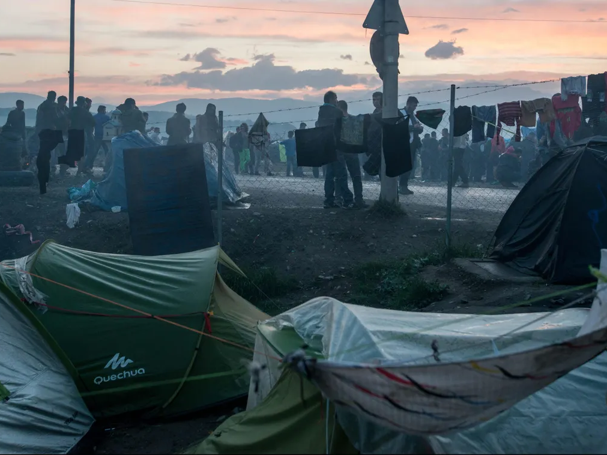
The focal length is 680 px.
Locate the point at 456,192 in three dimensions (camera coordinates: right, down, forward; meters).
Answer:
(3.63, -0.82, 16.47)

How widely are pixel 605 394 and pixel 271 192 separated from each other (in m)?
11.2

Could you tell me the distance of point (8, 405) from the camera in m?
4.80

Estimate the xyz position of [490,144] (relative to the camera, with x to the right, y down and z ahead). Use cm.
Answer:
(578, -258, 2150)

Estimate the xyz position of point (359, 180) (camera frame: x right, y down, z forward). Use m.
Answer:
(0.95, -0.81, 11.75)

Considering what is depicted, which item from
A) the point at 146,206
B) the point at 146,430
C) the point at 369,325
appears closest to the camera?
the point at 369,325

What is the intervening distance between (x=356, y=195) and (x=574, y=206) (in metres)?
4.47

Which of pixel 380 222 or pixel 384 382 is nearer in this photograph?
pixel 384 382

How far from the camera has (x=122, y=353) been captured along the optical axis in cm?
606

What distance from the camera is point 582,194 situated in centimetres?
784

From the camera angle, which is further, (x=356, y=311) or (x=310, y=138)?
(x=310, y=138)

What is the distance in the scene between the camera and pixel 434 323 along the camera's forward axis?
15.3 feet

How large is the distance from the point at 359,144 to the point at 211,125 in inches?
253

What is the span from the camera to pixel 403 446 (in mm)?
3558

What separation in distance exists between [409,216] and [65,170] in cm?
969

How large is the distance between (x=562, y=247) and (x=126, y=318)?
4.80 meters

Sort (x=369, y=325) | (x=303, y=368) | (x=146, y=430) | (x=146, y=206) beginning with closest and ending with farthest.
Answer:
(x=303, y=368), (x=369, y=325), (x=146, y=430), (x=146, y=206)

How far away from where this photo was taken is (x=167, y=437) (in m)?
5.66

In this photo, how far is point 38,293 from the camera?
6176mm

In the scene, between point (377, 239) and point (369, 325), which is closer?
point (369, 325)

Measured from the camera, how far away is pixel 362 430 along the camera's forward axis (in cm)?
370

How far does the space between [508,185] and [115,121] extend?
1049 centimetres

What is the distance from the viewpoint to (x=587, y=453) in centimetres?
366
